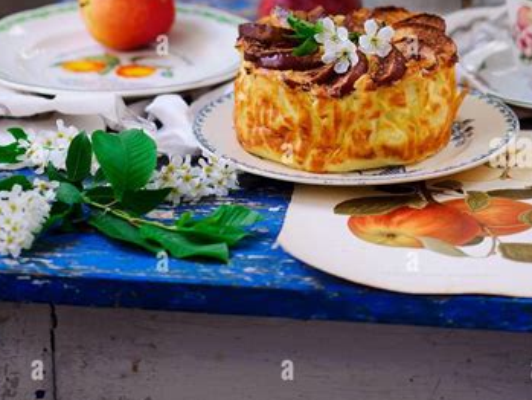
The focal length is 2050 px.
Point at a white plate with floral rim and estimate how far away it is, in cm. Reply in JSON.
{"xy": [459, 153], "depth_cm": 133.5}
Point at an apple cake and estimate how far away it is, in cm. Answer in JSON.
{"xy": [346, 89], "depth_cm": 129.5}
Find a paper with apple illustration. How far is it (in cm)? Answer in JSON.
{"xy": [456, 229], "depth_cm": 127.3}
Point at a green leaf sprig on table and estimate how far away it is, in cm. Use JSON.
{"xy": [102, 202], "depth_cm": 130.9}
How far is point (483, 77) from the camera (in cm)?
149.1
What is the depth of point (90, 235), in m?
1.291
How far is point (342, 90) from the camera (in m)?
1.294
